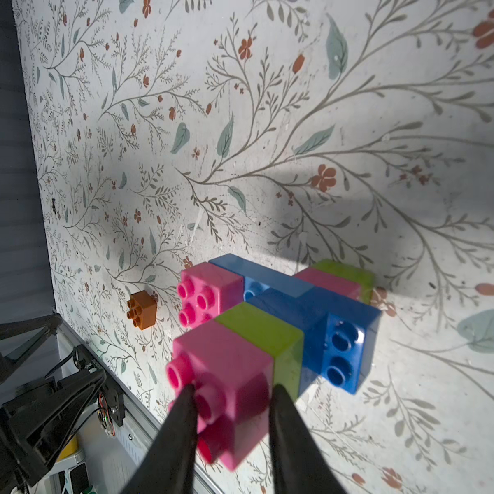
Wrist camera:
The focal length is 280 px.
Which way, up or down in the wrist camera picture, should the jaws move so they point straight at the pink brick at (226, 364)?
up
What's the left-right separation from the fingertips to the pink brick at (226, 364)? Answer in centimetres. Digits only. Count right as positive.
-0.4
